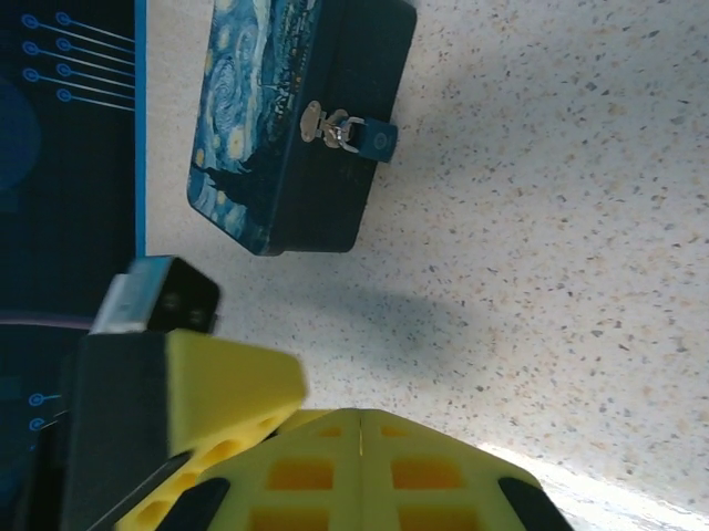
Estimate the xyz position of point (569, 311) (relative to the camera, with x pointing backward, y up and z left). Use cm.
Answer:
(-20.6, -2.0, -10.2)

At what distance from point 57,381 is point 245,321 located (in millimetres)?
414

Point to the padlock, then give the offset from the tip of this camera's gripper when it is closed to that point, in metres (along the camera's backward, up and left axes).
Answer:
(371,137), offset (-0.177, 0.117, -0.008)

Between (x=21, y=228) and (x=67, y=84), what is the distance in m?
0.22

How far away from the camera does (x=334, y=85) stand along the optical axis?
0.25 metres

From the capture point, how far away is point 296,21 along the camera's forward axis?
0.24m

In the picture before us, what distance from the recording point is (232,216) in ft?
0.96

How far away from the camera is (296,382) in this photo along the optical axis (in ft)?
0.41

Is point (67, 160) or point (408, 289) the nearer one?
point (408, 289)

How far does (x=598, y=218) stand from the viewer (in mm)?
196

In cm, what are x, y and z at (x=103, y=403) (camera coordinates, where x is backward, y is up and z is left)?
(-11.7, -3.6, 6.9)

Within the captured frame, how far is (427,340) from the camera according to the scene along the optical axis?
0.27 m

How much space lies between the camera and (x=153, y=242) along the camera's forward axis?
62.1 cm

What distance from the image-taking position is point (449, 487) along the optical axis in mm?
69

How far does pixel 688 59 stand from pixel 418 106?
0.14 m

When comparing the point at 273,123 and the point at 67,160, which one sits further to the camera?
the point at 67,160

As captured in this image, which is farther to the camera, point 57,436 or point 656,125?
point 656,125

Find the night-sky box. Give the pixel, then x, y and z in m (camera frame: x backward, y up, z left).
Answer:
[277,122], at (-0.252, 0.086, 0.046)

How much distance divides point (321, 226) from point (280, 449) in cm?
22.0
